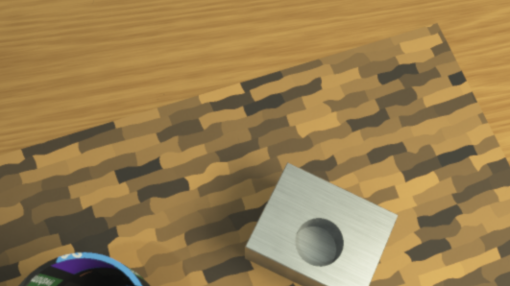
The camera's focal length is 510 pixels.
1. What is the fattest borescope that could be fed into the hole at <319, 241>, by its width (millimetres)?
30 millimetres
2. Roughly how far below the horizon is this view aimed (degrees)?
69 deg
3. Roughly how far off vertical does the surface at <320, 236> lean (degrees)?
90 deg
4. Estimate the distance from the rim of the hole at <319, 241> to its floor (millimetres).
27 millimetres
